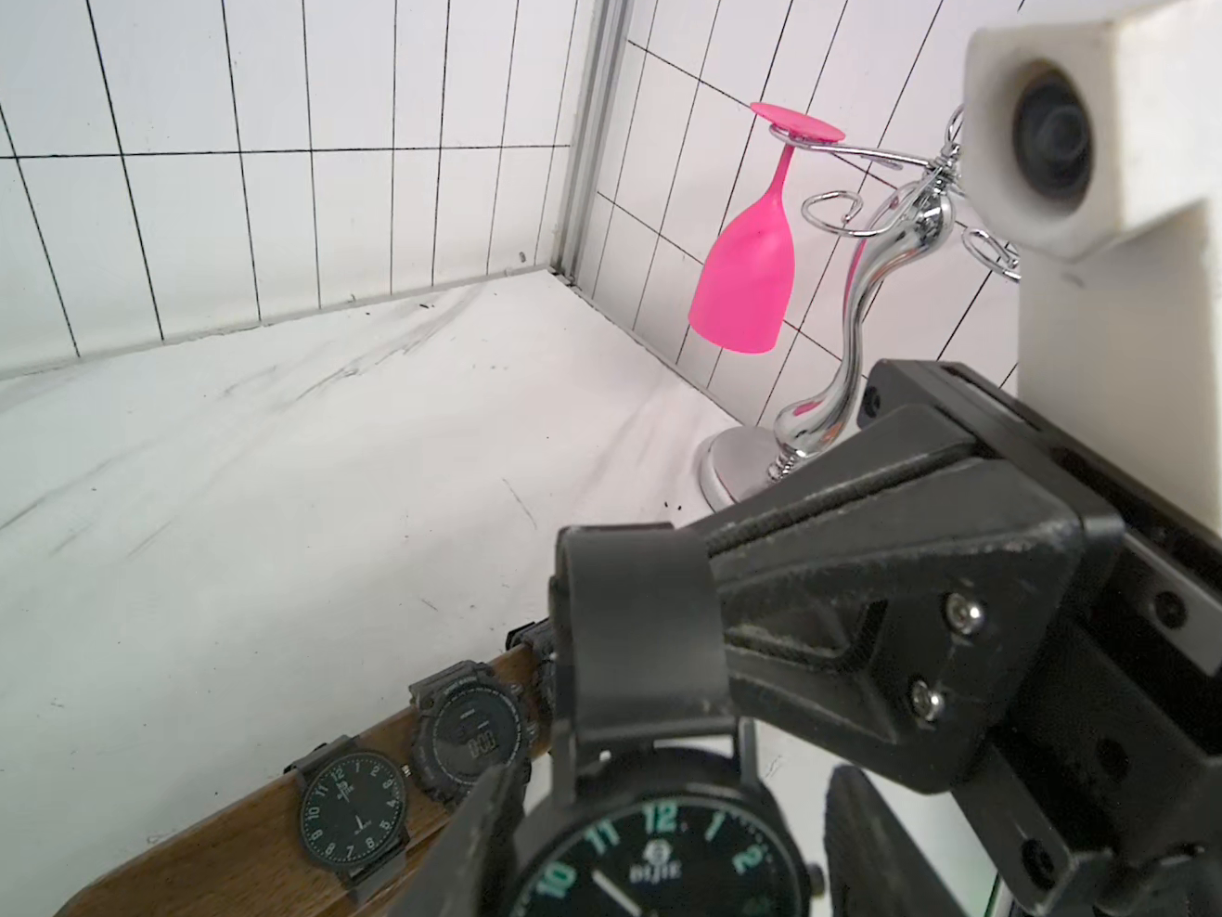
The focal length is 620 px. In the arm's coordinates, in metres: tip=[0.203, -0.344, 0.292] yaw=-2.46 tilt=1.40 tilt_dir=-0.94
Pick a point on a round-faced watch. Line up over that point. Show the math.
Round-faced watch: pixel (354, 812)
Going straight down, the gripper lands at: (655, 791)
Gap right in the image ≈ -0.064 m
Gap up in the image ≈ 0.065 m, after correcting for the viewing angle (in raw pixels, the point is below the landing spot)
Image right, in the arm's axes = (cos(yaw), sin(yaw)) = (cos(-2.46), sin(-2.46)) = (-0.777, -0.630)
Image up, in the arm's axes = (-sin(yaw), cos(yaw)) = (0.630, -0.777)
Move = gap right * image right + gap up * image up = -0.064 * (-0.777, -0.630) + 0.065 * (0.630, -0.777) = (0.091, -0.010) m
Target = tip + move = (0.203, -0.344) + (0.091, -0.010) = (0.294, -0.354) m
Length of the move = sqrt(0.091^2 + (-0.010)^2) = 0.092 m
Lined up already (within 0.02 m)? 0.092 >= 0.02, so no
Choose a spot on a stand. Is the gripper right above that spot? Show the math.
Stand: pixel (203, 892)
Going straight down, the gripper lands at: (655, 791)
Gap right in the image ≈ -0.105 m
Gap up in the image ≈ 0.037 m, after correcting for the viewing angle (in raw pixels, the point is below the landing spot)
Image right, in the arm's axes = (cos(yaw), sin(yaw)) = (cos(-2.46), sin(-2.46)) = (-0.777, -0.630)
Image up, in the arm's axes = (-sin(yaw), cos(yaw)) = (0.630, -0.777)
Move = gap right * image right + gap up * image up = -0.105 * (-0.777, -0.630) + 0.037 * (0.630, -0.777) = (0.105, 0.037) m
Target = tip + move = (0.203, -0.344) + (0.105, 0.037) = (0.308, -0.307) m
Length of the move = sqrt(0.105^2 + 0.037^2) = 0.111 m
Lined up (within 0.02 m)? 0.111 >= 0.02, so no
